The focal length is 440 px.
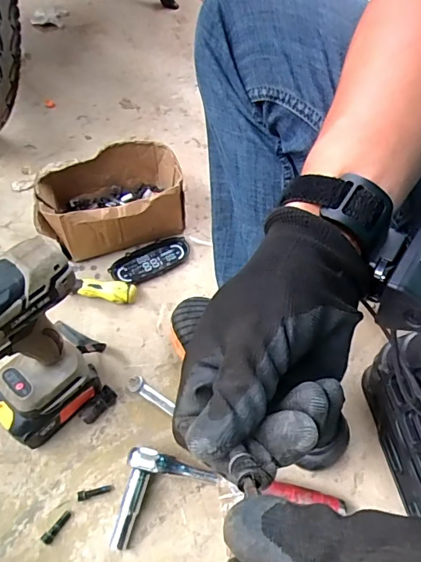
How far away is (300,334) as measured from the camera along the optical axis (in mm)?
205

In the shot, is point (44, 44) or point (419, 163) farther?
point (44, 44)

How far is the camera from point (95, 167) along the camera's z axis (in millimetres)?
728

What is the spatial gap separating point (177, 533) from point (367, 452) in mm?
248

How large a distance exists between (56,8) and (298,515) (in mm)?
1366

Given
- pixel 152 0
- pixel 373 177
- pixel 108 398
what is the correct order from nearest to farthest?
pixel 373 177 → pixel 108 398 → pixel 152 0

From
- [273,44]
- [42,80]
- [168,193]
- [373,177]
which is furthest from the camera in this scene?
[42,80]

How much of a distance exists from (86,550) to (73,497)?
0.184 ft

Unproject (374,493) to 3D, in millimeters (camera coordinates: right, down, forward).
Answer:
(194, 251, 516)

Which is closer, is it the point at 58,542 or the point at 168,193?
the point at 58,542

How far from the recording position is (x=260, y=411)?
194 millimetres

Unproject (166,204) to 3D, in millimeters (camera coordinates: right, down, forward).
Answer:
(-67, -117, 664)

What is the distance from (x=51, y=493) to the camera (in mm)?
499

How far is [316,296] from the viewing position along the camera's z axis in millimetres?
210

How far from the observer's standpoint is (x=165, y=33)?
3.846 ft

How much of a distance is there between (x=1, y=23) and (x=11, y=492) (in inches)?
24.52

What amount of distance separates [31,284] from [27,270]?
0.014m

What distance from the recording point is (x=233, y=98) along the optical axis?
1.193ft

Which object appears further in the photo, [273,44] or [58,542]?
[58,542]

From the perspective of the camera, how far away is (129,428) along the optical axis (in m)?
0.545

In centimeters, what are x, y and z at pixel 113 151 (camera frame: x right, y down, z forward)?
(-15.9, -21.2, 71.6)

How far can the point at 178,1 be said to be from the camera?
1.261 meters

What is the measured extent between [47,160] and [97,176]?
14.4 centimetres
